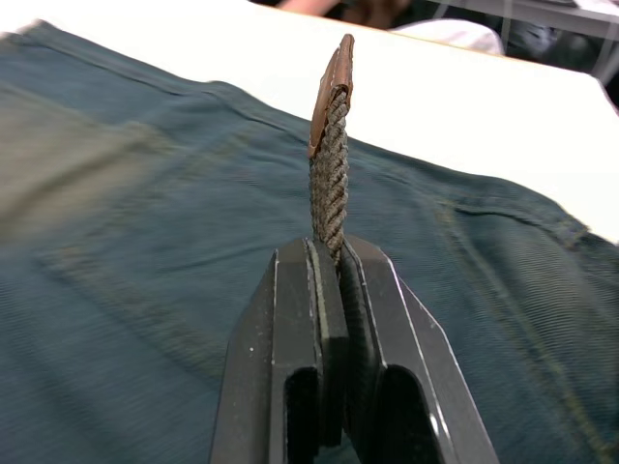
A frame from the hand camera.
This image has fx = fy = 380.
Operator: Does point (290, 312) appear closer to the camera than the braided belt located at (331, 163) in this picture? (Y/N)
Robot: Y
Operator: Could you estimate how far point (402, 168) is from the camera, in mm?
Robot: approximately 239 millimeters
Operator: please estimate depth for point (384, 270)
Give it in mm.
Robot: approximately 73 millimeters
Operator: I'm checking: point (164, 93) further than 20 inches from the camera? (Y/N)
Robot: N
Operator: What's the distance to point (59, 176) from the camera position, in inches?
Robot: approximately 8.0 inches
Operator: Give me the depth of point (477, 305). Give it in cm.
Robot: approximately 16.9 centimeters
